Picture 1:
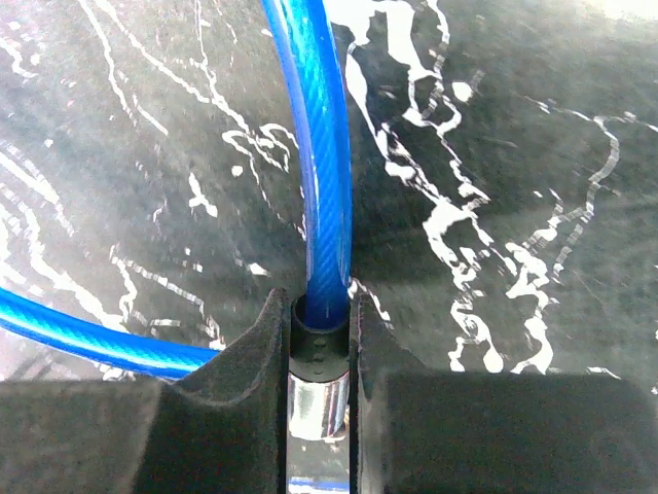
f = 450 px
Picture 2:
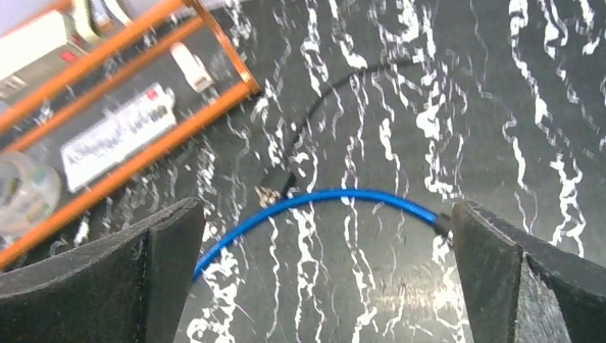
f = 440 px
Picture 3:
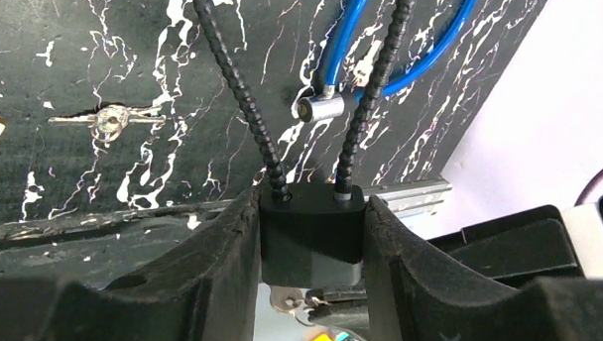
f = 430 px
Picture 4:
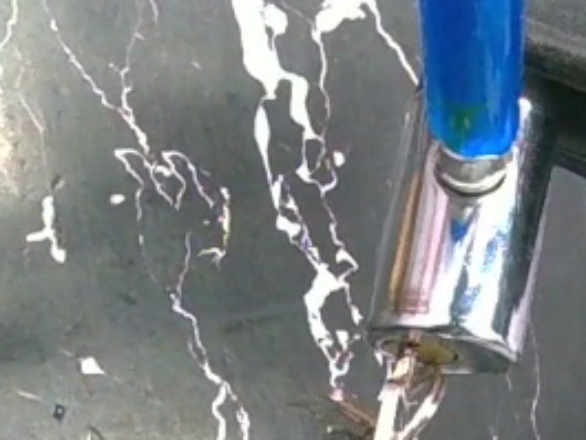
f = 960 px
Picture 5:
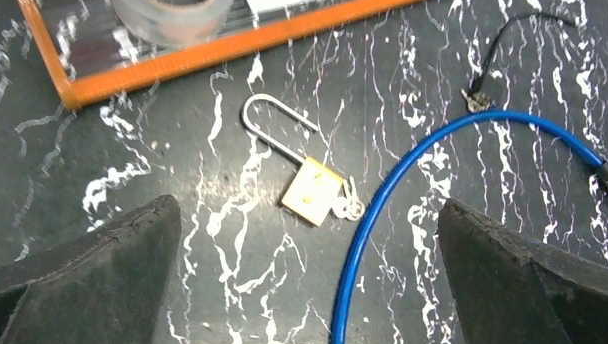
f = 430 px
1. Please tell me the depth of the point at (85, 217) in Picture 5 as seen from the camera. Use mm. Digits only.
376
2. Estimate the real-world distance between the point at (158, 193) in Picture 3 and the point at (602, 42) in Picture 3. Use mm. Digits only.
618
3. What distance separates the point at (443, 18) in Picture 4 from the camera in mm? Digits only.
105
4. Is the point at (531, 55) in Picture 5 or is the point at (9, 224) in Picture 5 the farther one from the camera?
point at (531, 55) in Picture 5
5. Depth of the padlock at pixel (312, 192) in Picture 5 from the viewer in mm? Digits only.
432
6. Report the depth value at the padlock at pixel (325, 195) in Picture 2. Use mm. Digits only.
521
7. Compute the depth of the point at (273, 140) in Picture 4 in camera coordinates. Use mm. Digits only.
280
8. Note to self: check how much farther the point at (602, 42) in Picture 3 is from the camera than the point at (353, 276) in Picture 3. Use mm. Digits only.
438
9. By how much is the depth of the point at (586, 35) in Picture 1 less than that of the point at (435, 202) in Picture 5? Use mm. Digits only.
394
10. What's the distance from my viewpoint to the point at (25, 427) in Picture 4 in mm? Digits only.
231
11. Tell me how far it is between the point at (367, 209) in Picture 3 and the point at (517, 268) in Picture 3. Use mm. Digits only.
113
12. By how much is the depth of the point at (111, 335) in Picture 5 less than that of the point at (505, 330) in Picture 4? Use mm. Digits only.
33
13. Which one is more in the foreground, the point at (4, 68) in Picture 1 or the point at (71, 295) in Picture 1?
point at (4, 68) in Picture 1
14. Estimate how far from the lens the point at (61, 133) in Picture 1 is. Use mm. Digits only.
152
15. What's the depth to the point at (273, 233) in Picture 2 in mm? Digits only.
532
